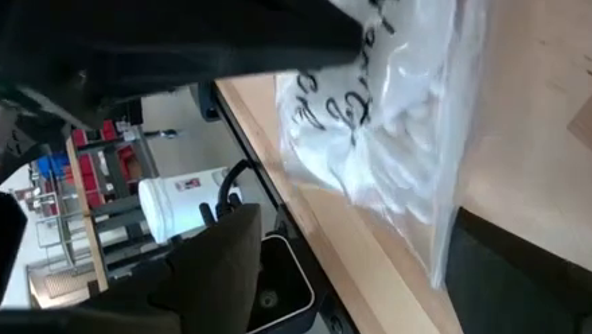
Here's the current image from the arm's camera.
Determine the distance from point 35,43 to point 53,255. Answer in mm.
3927mm
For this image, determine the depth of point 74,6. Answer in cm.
8.9cm
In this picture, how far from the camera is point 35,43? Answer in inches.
3.4in
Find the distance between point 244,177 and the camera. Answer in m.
0.282m
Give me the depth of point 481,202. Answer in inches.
4.6in
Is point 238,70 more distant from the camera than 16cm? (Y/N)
N
